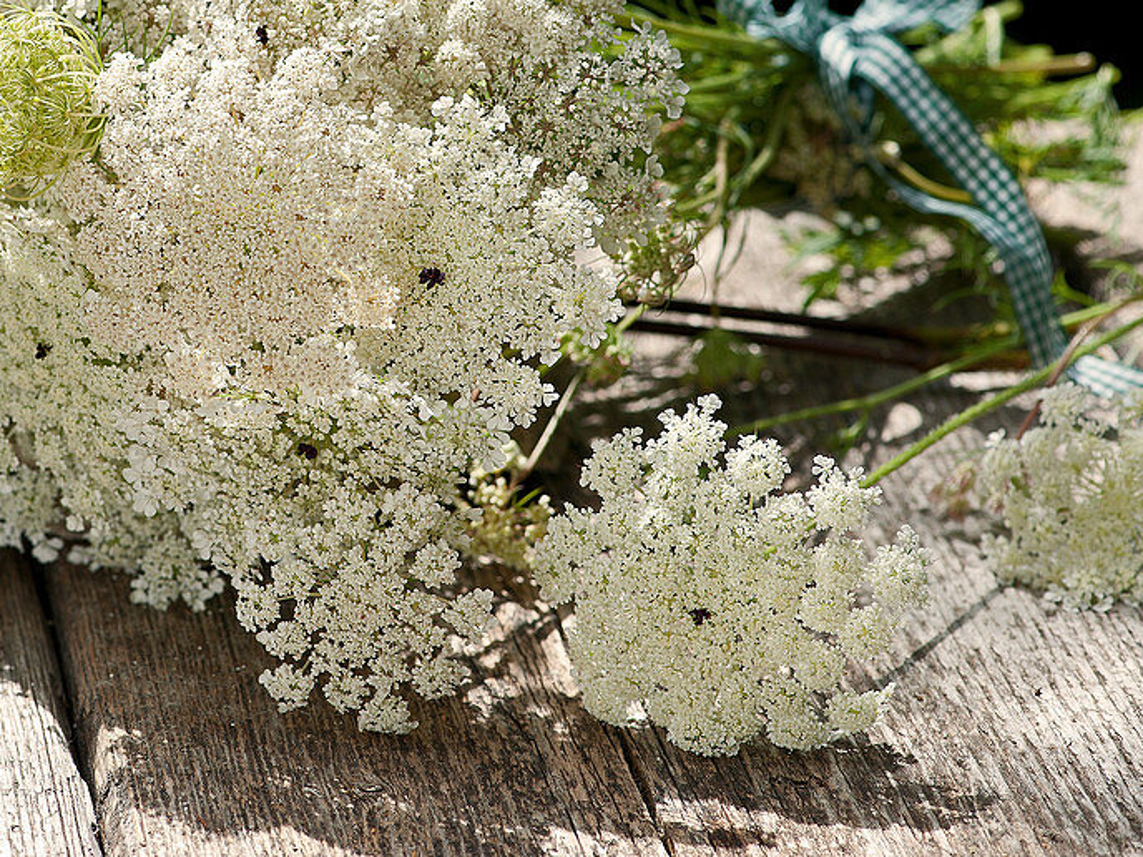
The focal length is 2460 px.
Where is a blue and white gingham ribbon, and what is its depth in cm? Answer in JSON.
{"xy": [921, 107], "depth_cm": 64.0}
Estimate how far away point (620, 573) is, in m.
0.506
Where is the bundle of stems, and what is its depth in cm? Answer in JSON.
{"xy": [839, 178], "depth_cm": 67.1}
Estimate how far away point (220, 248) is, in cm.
49.8
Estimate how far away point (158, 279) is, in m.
0.505
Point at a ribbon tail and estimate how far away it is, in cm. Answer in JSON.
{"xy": [986, 210], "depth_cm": 64.0}
